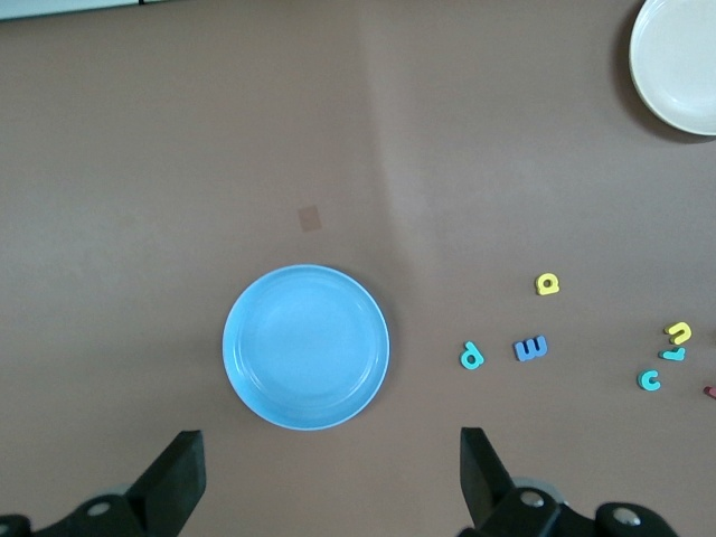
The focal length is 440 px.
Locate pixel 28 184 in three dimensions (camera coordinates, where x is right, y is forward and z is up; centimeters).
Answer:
(-40.9, 52.8, 11.0)

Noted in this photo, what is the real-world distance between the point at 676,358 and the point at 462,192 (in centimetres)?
33.1

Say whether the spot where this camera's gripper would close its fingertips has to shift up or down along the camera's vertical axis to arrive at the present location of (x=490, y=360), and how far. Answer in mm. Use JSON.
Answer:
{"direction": "down", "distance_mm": 45}

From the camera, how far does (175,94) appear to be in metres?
0.522

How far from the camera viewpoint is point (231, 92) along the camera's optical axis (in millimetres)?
521

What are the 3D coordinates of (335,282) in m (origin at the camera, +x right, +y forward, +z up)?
(-0.032, 0.521, -0.011)

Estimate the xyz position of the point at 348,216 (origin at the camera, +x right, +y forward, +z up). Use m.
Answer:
(-0.016, 0.527, 0.069)

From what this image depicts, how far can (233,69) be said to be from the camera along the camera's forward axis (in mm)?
520

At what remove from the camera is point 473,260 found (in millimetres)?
528

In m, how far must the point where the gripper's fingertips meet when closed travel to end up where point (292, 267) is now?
0.357

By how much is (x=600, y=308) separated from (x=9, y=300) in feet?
2.399

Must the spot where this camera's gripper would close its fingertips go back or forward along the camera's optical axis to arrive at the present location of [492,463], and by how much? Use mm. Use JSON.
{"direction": "back", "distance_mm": 42}

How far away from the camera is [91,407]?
540mm

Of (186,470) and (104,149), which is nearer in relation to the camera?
(186,470)

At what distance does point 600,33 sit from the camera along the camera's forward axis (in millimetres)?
516

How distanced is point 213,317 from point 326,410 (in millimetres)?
179

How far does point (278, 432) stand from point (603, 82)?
584mm

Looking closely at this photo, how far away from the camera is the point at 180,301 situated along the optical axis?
533mm

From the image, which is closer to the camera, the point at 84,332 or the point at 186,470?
the point at 186,470

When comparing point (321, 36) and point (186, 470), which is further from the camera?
point (321, 36)

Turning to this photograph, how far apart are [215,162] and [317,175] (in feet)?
0.410

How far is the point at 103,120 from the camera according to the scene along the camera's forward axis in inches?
20.62

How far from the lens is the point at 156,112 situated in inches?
20.58

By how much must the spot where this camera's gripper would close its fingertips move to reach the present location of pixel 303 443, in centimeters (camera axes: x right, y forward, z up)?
(-6.2, 37.5, -15.0)

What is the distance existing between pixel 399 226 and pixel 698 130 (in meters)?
0.369
